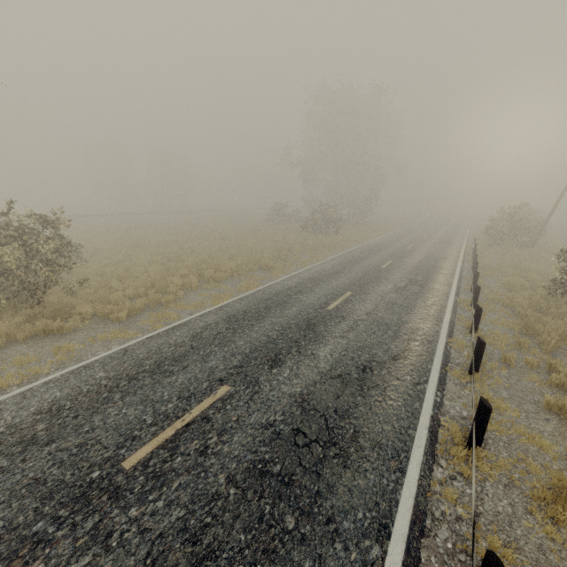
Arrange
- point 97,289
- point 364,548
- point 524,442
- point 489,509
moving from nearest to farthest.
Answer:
1. point 364,548
2. point 489,509
3. point 524,442
4. point 97,289

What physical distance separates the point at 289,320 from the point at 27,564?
278 inches

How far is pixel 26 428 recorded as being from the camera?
4914 millimetres

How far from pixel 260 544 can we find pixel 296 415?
2105mm

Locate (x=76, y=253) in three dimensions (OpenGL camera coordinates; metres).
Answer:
(-11.51, 1.65, -15.77)

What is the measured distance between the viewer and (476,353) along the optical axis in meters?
6.83

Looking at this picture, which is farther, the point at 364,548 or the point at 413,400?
the point at 413,400

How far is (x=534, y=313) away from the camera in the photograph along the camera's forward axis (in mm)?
10805

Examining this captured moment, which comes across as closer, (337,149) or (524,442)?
(524,442)

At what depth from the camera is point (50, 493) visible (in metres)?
3.84

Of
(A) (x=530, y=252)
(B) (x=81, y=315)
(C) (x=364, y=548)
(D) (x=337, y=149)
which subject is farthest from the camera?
(D) (x=337, y=149)

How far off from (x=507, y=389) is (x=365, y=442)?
4.19 m

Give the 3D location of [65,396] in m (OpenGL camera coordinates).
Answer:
(-4.40, -2.28, -5.71)

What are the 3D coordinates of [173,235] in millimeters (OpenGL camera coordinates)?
(-10237, 4481, -26312)

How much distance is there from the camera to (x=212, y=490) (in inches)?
155

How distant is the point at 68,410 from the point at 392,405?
625 centimetres

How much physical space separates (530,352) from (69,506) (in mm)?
10928

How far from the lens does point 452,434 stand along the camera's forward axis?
17.1ft
